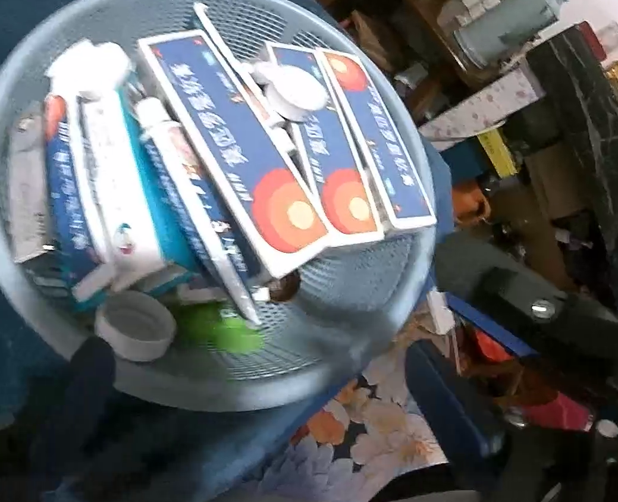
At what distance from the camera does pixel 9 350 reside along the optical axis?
14.3 cm

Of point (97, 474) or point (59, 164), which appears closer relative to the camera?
point (59, 164)

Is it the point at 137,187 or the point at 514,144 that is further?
the point at 514,144

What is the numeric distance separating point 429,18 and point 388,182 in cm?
80.2

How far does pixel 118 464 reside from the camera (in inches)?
6.49

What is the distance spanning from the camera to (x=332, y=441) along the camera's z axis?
834mm

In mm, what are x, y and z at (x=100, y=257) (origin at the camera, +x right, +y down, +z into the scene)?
(-75, 3, 116)

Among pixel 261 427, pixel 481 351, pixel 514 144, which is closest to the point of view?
pixel 261 427

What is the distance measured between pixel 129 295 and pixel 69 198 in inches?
1.82

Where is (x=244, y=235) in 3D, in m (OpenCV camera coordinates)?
(-0.025, -0.006, 0.141)

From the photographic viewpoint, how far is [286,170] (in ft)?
0.52

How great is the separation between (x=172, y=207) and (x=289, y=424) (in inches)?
7.40

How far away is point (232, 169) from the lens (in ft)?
0.47

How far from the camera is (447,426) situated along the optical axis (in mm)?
84

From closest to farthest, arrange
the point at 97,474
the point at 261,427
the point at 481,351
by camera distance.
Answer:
1. the point at 97,474
2. the point at 261,427
3. the point at 481,351

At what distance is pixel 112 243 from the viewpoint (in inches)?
4.74

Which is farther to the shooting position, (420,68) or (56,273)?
(420,68)

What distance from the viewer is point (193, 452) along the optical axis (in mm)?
196

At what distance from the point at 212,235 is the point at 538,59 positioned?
2.609 ft

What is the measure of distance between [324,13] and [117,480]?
0.48 metres

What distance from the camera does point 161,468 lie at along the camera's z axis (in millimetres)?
180

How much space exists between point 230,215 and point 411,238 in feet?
0.39

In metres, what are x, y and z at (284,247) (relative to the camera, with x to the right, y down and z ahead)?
(-0.010, -0.002, 0.147)
